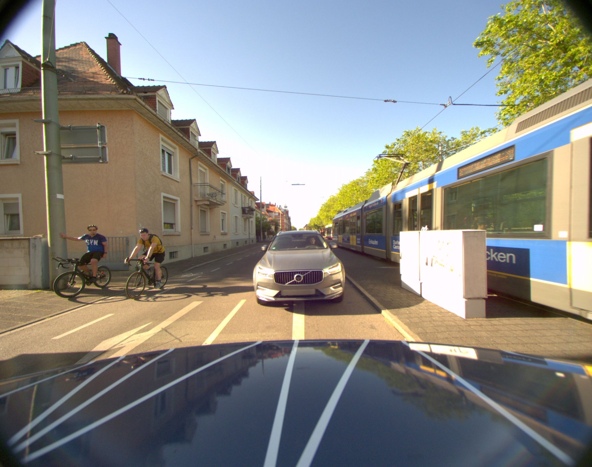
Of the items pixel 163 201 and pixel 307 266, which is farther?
pixel 163 201

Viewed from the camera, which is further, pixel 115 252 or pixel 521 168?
pixel 115 252

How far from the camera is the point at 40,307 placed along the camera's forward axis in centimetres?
507

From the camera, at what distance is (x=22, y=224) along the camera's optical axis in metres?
9.22

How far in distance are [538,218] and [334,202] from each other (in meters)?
77.5

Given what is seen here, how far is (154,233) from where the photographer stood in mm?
10482

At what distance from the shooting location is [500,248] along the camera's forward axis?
3.67 metres

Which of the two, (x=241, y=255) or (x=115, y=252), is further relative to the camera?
(x=241, y=255)

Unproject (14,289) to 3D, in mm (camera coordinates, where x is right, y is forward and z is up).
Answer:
(-7848, 5783, -1501)

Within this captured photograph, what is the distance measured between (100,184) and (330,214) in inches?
2588

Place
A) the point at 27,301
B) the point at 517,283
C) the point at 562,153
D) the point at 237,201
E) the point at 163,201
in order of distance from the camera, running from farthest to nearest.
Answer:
1. the point at 237,201
2. the point at 163,201
3. the point at 27,301
4. the point at 517,283
5. the point at 562,153

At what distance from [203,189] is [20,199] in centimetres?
893

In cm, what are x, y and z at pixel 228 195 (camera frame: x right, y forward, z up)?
(-712, 2156, 414)

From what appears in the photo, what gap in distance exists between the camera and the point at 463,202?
7267 mm

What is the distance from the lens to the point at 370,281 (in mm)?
6530

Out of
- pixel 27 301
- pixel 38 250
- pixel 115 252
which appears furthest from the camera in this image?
pixel 115 252

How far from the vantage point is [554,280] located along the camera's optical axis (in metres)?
2.90

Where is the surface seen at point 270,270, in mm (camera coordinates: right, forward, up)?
(-527, 4115, -683)

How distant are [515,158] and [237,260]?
13565 mm

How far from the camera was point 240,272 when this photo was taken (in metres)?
9.54

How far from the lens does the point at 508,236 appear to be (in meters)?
3.45

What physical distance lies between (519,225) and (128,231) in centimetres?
1250

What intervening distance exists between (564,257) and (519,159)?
161 centimetres
